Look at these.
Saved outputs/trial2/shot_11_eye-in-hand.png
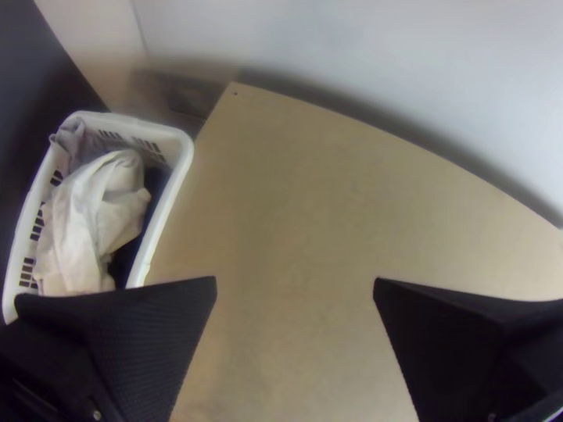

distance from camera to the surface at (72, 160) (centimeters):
48.6
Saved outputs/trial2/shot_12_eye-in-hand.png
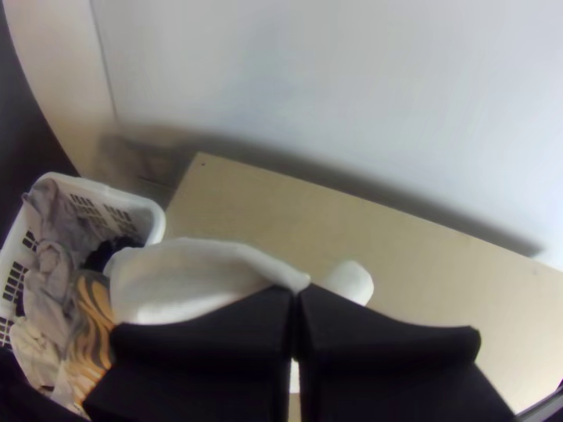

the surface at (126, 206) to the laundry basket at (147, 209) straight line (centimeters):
5.4
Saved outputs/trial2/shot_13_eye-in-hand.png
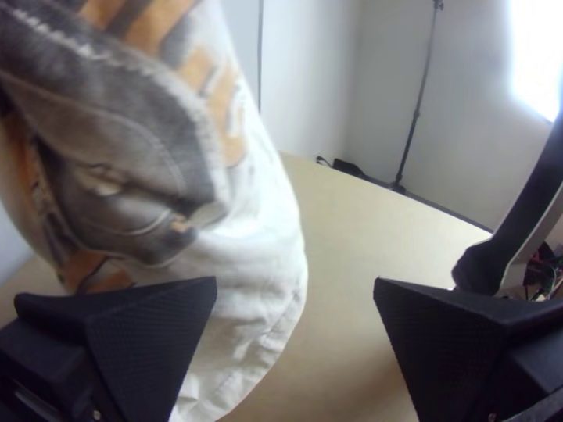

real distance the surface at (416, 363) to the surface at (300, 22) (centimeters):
126.7
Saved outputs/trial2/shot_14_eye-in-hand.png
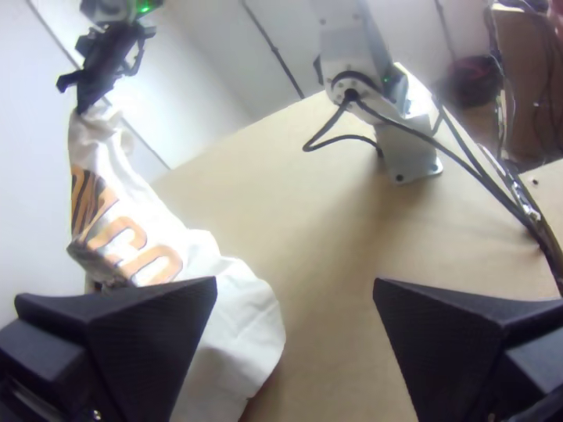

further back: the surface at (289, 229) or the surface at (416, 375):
surface at (289, 229)
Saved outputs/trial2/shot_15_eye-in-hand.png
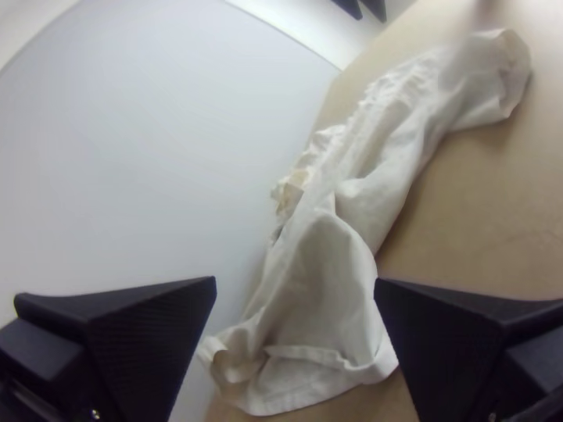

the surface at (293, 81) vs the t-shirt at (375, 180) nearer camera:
t-shirt at (375, 180)
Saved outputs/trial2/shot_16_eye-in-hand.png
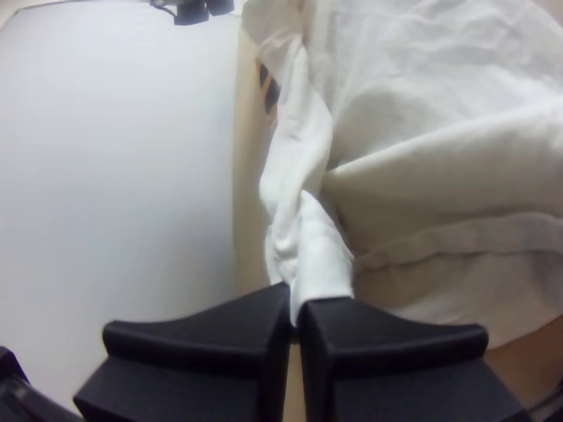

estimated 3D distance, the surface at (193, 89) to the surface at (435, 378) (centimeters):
92.4
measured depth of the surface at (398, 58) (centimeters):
15.3
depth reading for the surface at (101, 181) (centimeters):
58.7
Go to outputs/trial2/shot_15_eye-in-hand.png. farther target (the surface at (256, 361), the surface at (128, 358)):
surface at (256, 361)
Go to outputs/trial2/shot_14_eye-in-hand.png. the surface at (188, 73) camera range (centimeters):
135.7
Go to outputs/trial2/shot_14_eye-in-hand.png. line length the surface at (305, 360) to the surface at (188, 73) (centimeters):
158.9
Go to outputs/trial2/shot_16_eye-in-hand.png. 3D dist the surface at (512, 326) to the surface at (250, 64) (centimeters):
68.0
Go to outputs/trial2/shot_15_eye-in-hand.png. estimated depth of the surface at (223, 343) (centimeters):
35.7
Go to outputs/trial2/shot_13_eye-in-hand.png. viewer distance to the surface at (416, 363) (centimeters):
6.9
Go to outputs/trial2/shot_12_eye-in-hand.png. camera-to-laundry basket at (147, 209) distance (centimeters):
44.2
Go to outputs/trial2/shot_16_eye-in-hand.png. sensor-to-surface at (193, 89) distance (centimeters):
78.9
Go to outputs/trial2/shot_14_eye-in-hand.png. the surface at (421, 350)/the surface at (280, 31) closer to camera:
surface at (421, 350)
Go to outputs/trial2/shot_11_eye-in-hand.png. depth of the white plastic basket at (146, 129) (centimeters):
45.0
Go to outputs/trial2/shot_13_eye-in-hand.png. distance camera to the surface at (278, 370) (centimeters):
27.2
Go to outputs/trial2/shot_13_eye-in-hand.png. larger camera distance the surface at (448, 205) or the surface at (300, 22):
surface at (448, 205)
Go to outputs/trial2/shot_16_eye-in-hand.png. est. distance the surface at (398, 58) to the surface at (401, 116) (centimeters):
4.8
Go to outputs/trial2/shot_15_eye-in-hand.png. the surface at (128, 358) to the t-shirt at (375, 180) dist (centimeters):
27.8
